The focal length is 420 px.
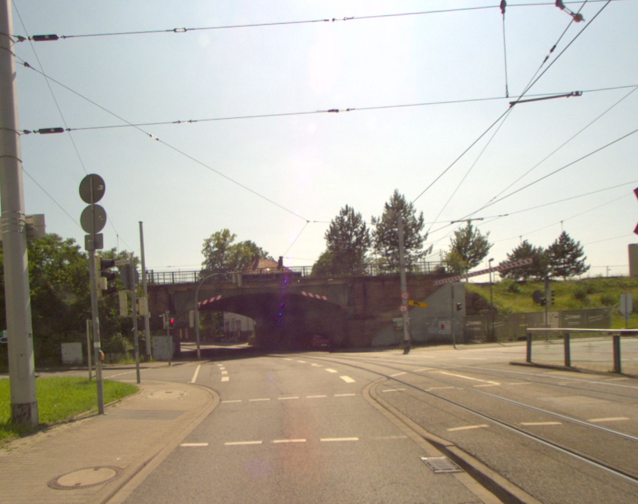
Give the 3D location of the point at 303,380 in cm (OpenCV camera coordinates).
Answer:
(-52, 417, 1325)

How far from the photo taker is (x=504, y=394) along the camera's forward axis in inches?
360

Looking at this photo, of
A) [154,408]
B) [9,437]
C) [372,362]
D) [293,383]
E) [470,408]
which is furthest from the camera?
[372,362]

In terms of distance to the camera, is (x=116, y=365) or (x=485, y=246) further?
(x=485, y=246)

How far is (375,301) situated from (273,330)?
17913 millimetres

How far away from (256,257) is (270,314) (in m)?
31.2

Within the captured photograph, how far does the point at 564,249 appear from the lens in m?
72.4

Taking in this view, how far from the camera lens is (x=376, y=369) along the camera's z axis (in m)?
15.6

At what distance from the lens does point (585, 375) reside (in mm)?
11196

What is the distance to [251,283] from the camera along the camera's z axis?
33.3 m

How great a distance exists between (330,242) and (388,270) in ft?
30.5

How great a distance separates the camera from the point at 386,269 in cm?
3604

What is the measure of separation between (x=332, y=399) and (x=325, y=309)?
92.5 feet

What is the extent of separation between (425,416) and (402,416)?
0.41 meters

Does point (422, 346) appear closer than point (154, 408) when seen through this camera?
No

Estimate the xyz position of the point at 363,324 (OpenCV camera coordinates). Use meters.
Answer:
(3.51, 5.98, 34.27)

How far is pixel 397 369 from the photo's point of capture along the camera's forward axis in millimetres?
15759

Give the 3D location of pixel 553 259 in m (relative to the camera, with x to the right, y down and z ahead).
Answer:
(37.32, 1.81, 72.94)

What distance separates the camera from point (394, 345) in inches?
1324

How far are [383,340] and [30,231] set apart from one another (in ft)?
98.6

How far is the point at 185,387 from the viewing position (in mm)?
13251

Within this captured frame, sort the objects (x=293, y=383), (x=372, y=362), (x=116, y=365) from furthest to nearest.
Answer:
(x=116, y=365)
(x=372, y=362)
(x=293, y=383)

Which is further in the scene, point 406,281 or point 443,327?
point 406,281
